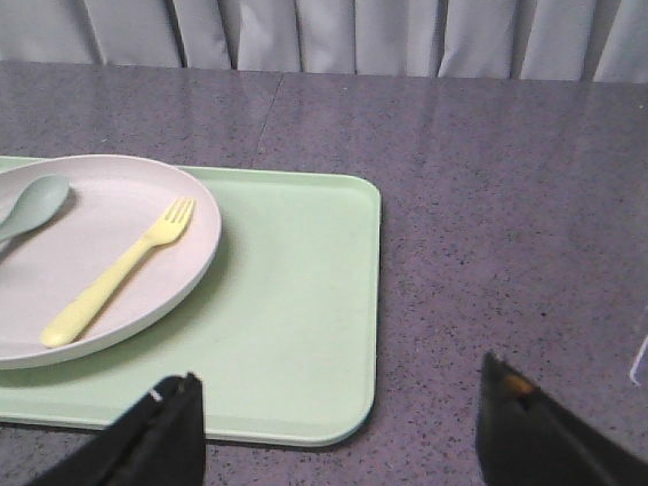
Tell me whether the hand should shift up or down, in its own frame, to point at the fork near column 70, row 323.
Down
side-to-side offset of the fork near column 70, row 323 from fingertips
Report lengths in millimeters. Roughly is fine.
Left by 166 millimeters
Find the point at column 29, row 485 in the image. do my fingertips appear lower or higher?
Higher
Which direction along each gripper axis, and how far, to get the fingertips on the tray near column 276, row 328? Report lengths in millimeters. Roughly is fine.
Left by 38 millimeters; down by 102 millimeters; forward by 231 millimeters
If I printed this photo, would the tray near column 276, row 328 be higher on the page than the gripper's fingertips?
Yes
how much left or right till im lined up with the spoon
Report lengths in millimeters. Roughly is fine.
Left by 232 millimeters
